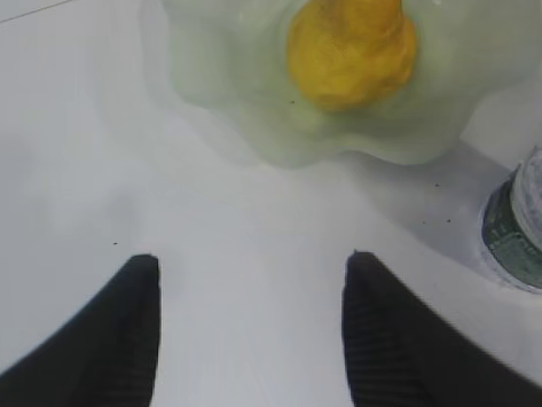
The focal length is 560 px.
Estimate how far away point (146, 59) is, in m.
0.40
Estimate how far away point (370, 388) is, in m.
0.10
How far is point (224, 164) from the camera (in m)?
0.36
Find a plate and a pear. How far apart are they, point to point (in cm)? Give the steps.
Plate: pixel (218, 38), depth ≈ 36.6 cm
Pear: pixel (351, 42), depth ≈ 29.9 cm
Difference in the image plane ≈ 7.5 cm
Depth difference = 36.6 - 29.9 = 6.7 cm
Straight-line distance = √(difference in the image plane² + depth difference²) = √(7.5² + 6.7²) = 10.1 cm
